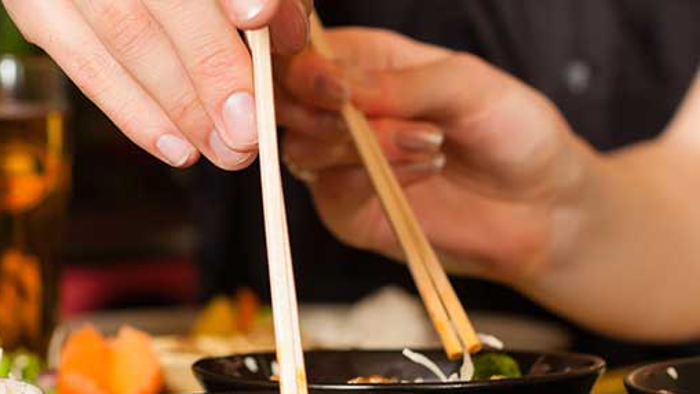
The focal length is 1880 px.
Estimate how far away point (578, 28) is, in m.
1.139
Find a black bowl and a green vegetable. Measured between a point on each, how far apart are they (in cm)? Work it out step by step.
Black bowl: at (336, 368), depth ≈ 62.6 cm
Green vegetable: at (495, 367), depth ≈ 60.9 cm
Difference across the image ≈ 5.1 cm
Depth difference = 62.6 − 60.9 = 1.7 cm
Distance = √(difference across the image² + depth difference²) = √(5.1² + 1.7²) = 5.4 cm
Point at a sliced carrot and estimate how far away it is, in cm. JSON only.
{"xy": [83, 369], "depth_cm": 73.8}
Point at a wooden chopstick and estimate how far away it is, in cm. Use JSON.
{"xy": [280, 251], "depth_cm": 51.6}
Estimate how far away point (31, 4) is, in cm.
54.7
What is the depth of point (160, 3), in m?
0.519
